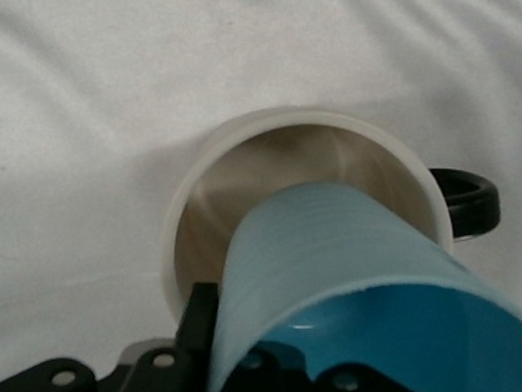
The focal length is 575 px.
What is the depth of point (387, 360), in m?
0.18
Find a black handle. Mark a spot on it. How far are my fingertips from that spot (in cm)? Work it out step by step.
Where the fingertips would meet: pixel (221, 334), depth ≈ 16.4 cm
Black handle: pixel (469, 200), depth ≈ 20.6 cm
Forward = object depth - fingertip depth = 20.6 - 16.4 = 4.2 cm
Right of the fingertips ≈ 8.7 cm
Down from the fingertips ≈ -3.2 cm
Distance = sqrt(forward^2 + right^2 + down^2) = sqrt(4.2^2 + 8.7^2 + (-3.2)^2) = 10.2 cm
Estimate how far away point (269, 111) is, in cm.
26.2
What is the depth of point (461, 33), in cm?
27.0
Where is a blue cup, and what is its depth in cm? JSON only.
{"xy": [371, 305], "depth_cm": 19.0}
